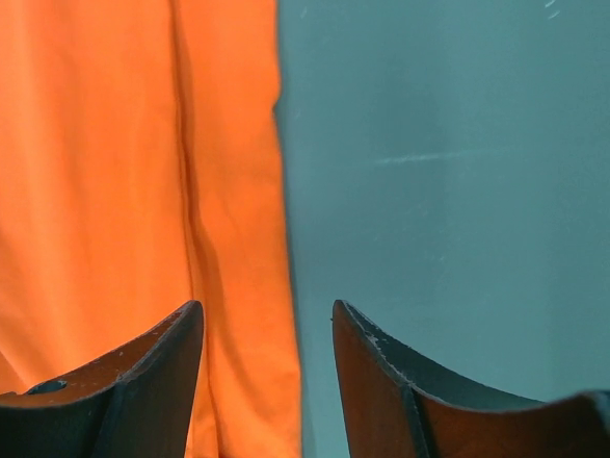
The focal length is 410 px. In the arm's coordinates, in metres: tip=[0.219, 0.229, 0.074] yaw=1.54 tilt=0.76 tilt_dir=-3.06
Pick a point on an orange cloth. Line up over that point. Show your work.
Orange cloth: pixel (114, 169)
Where the gripper would land: (280, 281)
Offset right in the image ≈ -0.078 m
Offset up in the image ≈ 0.054 m
Image right, in the arm's axes = (cos(yaw), sin(yaw)) = (cos(1.54), sin(1.54)) = (0.031, 1.000)
Image up, in the arm's axes = (-sin(yaw), cos(yaw)) = (-1.000, 0.031)
Move = offset right × image right + offset up × image up = -0.078 × (0.031, 1.000) + 0.054 × (-1.000, 0.031) = (-0.056, -0.076) m
Goal = tip + move = (0.219, 0.229) + (-0.056, -0.076) = (0.163, 0.153) m
Length of the move = √((-0.056)² + (-0.076)²) = 0.094 m
Lined up to begin with (within 0.02 m)? 0.094 ≥ 0.02, so no
